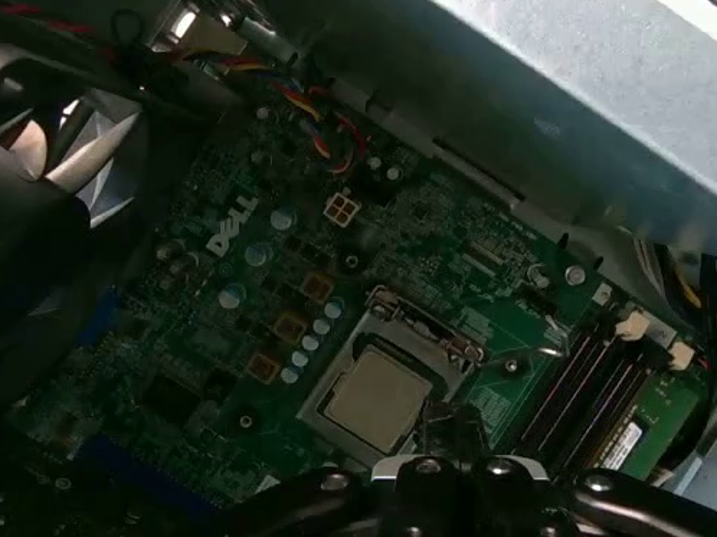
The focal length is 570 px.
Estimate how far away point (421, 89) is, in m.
0.157
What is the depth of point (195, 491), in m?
0.222
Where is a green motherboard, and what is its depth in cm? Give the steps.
Location: (244, 369)
Opposite edges: (214, 505), (456, 171)
Apparent size = sqrt((456 - 214)**2 + (505 - 171)**2) = 412 px
Real size ~ 16.3 cm
Depth = focal length * real size / apparent size = 570 * 16.3 / 412 = 22.6 cm
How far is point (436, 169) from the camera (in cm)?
22.6
